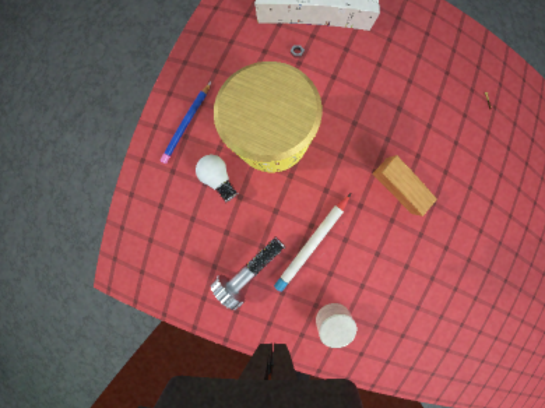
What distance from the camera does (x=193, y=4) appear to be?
105.8 centimetres

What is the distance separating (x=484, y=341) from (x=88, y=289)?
1.412 m

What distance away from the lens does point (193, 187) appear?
0.306 m

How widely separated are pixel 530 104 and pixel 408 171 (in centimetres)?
25.4

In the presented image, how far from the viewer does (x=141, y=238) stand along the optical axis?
310 mm

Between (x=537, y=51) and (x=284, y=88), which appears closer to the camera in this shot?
(x=284, y=88)

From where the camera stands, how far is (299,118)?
0.629 feet

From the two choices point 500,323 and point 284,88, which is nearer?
point 284,88

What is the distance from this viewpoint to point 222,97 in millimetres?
193

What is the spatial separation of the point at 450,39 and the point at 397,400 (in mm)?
974

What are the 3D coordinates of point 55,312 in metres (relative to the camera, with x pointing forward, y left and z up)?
(1.132, 1.110, -0.481)

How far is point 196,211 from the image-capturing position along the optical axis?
0.307 m

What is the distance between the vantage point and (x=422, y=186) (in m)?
0.268

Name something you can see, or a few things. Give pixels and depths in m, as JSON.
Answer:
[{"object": "bolt", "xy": [232, 287], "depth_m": 0.282}, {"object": "bulb", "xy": [215, 176], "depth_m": 0.279}, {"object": "pen", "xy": [312, 245], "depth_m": 0.294}, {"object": "nut", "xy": [296, 48], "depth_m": 0.294}, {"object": "can", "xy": [269, 115], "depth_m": 0.192}, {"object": "block", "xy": [404, 186], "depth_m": 0.269}]

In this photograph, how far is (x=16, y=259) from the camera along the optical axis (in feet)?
3.706

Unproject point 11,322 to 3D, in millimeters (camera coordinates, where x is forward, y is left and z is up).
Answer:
(1150, 1551, -585)

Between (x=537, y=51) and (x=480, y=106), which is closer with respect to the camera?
(x=480, y=106)

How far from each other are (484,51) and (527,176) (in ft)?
0.588
